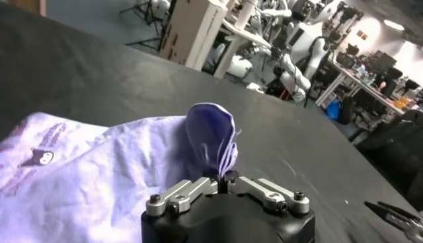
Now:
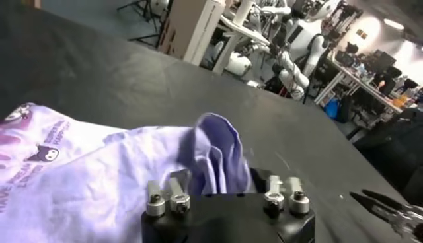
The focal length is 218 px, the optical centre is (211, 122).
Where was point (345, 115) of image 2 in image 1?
[346, 117]
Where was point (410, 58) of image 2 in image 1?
[411, 58]
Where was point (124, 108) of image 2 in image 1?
[133, 117]
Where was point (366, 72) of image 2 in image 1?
[367, 73]
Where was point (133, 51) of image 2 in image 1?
[138, 59]
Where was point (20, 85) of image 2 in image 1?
[35, 96]
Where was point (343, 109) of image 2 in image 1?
[344, 110]
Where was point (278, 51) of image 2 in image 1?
[280, 54]
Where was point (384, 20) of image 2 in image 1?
[385, 21]
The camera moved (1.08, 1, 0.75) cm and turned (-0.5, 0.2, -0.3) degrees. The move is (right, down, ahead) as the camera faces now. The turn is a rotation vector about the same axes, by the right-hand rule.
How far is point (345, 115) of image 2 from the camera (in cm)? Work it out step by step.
Same point in image 1: (346, 117)
Lens distortion: small
Without the rotation = (346, 117) rotated by (0.5, -0.2, 0.3) degrees = (345, 116)
Shift in y = 116 - 115 = 1 px, too small to triangulate
Depth ≈ 360.8 cm
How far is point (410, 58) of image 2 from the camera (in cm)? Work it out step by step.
Same point in image 1: (411, 58)
Lens distortion: small
Without the rotation = (411, 58) rotated by (0.5, -0.2, 0.3) degrees = (410, 57)
Shift in y = 57 - 58 = -1 px, too small to triangulate
Depth ≈ 424.9 cm
